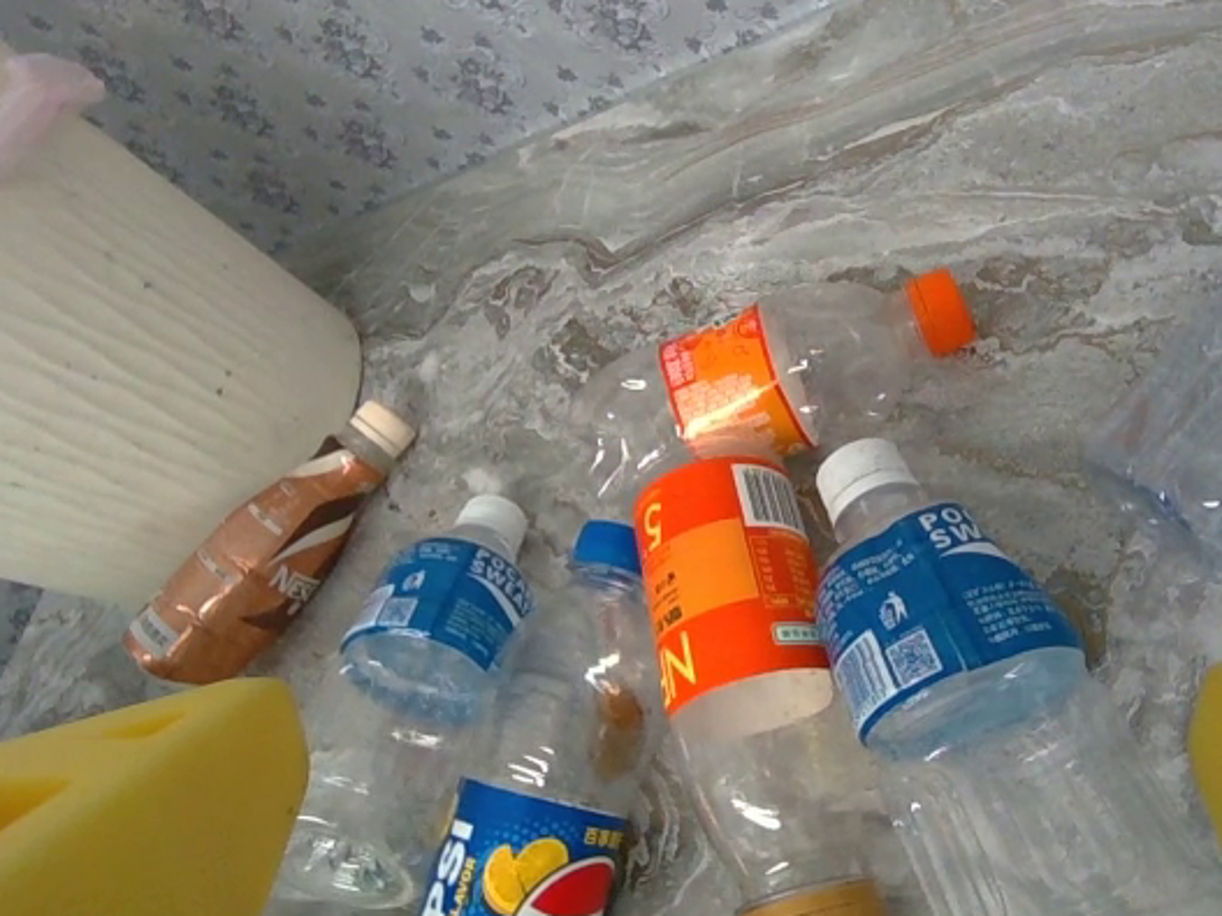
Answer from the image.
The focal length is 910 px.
(1) Should I tell a person facing the camera to turn to their right from the orange-labelled bottle near (736, 592) to find the brown bottle near (260, 557)?
Solution: Yes.
(2) With only the camera's flash as light, would the brown bottle near (260, 557) receive less flash light than the orange-labelled bottle near (736, 592)?
Solution: Yes.
(3) Is `depth(the brown bottle near (260, 557)) - depth(the orange-labelled bottle near (736, 592))` negative or positive?
Solution: Positive.
(4) To bring the orange-labelled bottle near (736, 592) into the middle of the view after focusing on the brown bottle near (260, 557), should I tell the operator to pan right or left?
Solution: Right.
